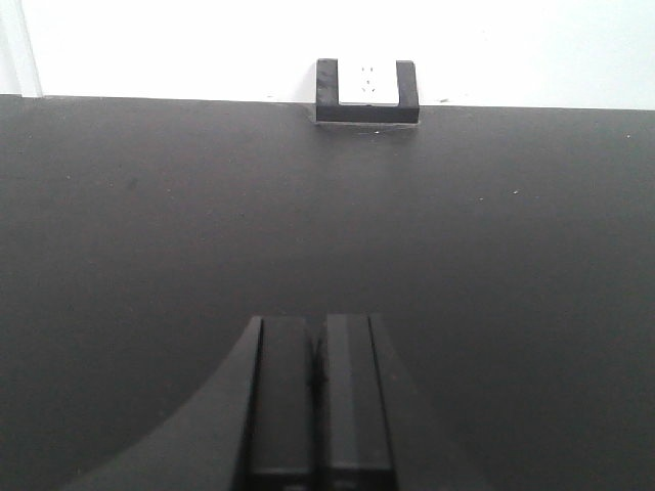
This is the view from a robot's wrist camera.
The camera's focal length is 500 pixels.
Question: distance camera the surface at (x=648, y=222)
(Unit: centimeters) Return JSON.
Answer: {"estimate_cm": 47.3}

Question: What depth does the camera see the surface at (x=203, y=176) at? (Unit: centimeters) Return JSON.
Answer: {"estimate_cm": 53.4}

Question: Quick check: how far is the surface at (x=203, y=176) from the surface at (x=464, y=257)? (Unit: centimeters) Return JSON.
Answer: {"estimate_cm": 27.9}

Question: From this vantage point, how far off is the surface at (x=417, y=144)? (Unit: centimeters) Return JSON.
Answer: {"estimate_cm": 64.0}

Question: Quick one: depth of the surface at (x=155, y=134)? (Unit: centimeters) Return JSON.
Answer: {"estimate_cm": 63.4}

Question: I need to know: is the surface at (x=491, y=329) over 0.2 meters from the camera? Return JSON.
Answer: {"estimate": true}

